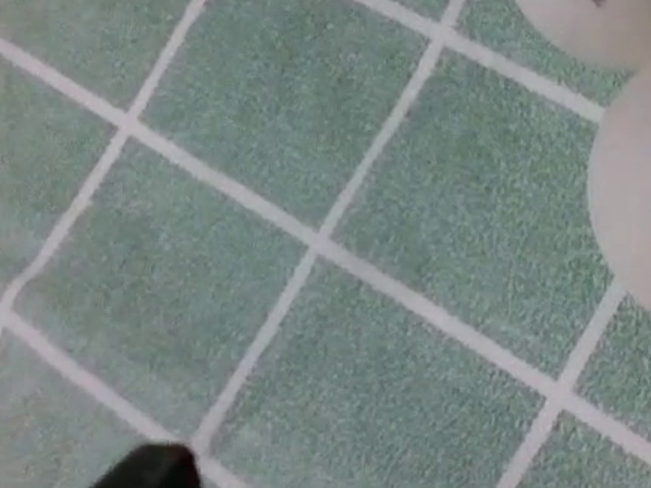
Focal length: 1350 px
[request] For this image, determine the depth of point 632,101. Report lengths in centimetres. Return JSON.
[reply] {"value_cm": 16.8}
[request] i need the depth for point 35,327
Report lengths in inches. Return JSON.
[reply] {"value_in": 9.7}
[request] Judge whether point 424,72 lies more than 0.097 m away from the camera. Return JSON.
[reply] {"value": true}
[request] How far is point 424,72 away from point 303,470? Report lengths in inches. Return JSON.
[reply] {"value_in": 2.6}
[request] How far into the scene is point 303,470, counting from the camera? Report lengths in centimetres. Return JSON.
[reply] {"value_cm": 21.6}
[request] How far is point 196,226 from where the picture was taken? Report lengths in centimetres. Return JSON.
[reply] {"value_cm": 23.6}
